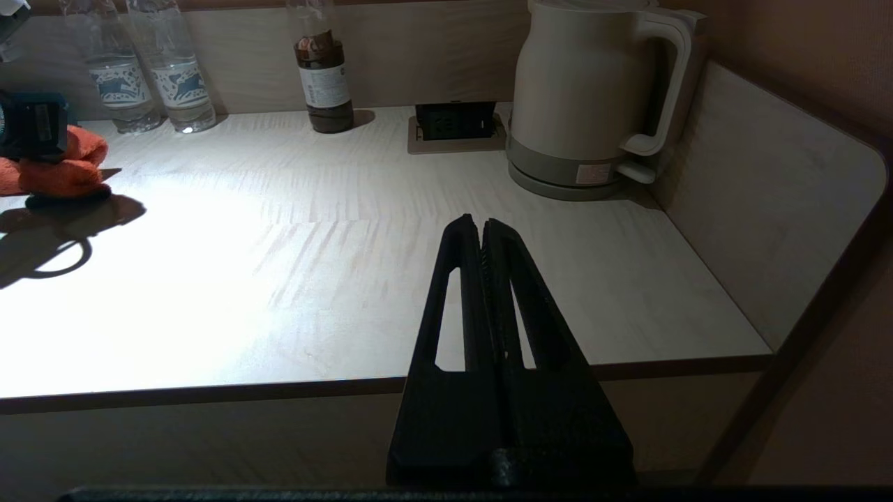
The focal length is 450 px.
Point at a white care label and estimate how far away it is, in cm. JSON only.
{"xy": [324, 82], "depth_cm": 60.8}
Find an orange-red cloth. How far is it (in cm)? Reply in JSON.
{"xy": [66, 180], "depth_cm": 47.5}
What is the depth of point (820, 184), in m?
0.282
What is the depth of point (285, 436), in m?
0.347
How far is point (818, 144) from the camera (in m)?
0.281
